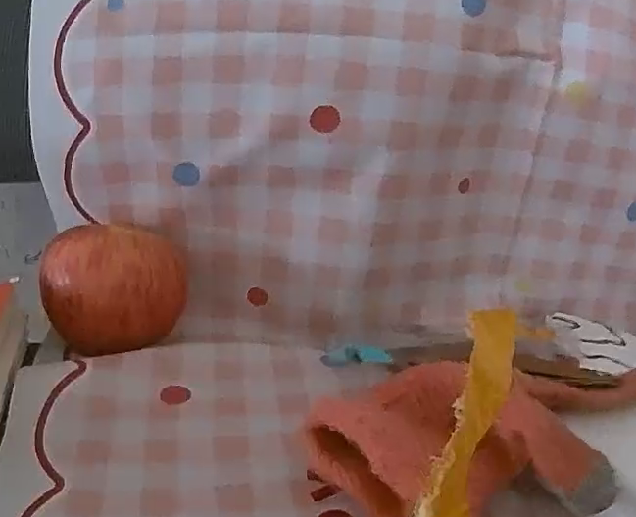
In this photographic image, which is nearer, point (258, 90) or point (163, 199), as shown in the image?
point (258, 90)

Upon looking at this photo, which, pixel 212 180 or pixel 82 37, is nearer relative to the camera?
pixel 82 37

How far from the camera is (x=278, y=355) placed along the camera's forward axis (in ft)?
1.04

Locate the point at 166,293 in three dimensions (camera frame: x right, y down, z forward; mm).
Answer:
(-80, 16, 314)

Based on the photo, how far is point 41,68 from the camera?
0.928 ft

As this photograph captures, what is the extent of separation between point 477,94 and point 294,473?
21.8 centimetres

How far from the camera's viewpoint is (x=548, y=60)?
12.63 inches

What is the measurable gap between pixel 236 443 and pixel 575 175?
258mm

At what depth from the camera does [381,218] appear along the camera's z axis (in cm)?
33.5

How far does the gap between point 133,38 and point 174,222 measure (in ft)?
0.35

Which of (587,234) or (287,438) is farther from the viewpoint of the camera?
(587,234)

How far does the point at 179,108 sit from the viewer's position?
0.30m

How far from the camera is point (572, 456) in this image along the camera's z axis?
19.7 centimetres

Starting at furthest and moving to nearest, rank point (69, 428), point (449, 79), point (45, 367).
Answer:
point (449, 79), point (45, 367), point (69, 428)

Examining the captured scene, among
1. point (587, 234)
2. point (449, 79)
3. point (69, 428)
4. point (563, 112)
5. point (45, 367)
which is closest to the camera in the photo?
point (69, 428)

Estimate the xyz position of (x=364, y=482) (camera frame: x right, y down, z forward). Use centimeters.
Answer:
(1.6, 7.9, 20.5)

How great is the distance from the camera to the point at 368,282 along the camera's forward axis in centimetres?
35.3

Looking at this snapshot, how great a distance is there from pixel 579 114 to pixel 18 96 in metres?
0.31

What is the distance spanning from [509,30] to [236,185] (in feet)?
0.56

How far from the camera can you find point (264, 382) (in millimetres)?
293

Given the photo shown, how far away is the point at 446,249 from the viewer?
36.4 centimetres

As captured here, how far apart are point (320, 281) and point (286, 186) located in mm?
61

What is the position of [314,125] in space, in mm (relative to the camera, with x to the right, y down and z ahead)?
(-3, -69, 309)
